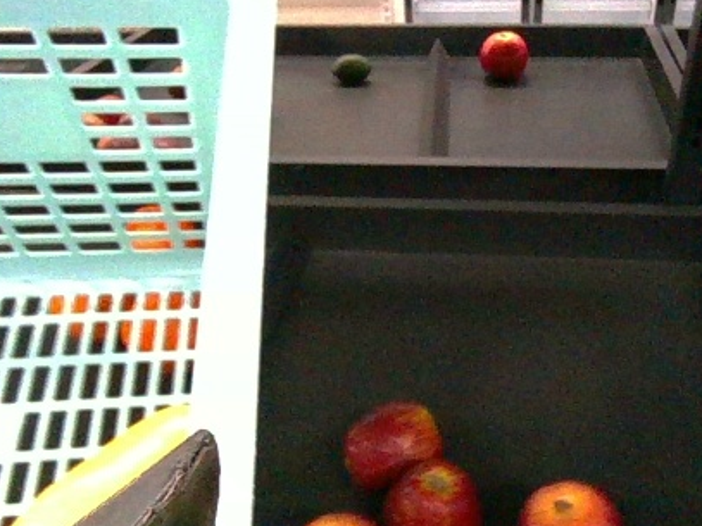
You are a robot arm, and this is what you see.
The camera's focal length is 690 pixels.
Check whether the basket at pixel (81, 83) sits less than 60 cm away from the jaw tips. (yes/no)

yes

